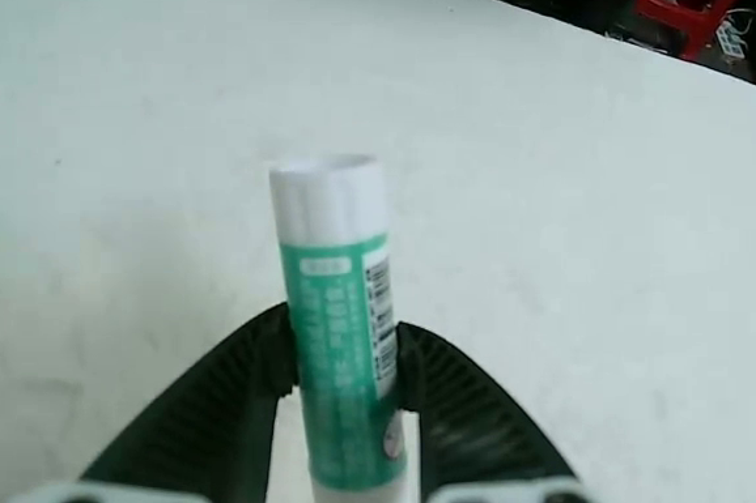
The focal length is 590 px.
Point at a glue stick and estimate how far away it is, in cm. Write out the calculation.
Pixel: (330, 201)
Edge pixels: (297, 355), (396, 341)
Apparent span = √((396 - 297)² + (355 - 341)²) = 100 px
Real span ≈ 2.1 cm
Distance from the camera = focal length × real span / apparent span = 590 × 2.1 / 100 = 12.4 cm
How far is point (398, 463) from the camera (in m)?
0.13
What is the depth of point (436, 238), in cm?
24.5
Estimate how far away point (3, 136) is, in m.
0.23
